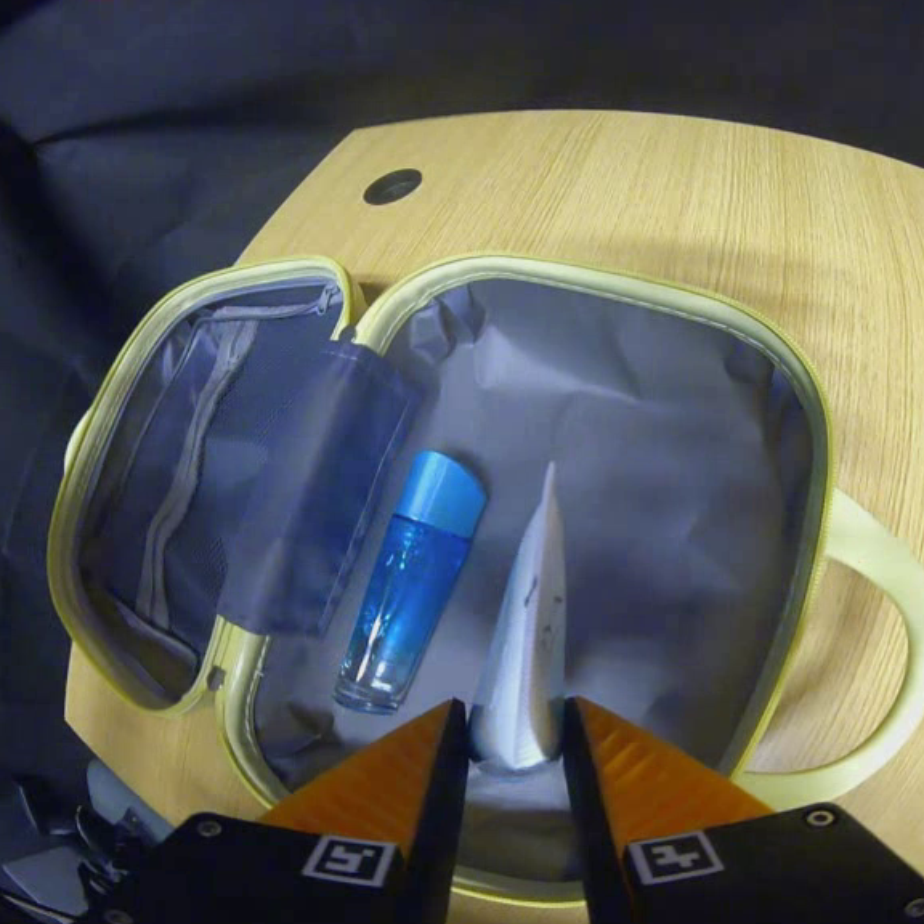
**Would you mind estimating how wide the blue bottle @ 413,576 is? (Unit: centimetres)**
~3.7 cm.

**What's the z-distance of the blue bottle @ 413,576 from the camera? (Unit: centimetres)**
~22.7 cm.

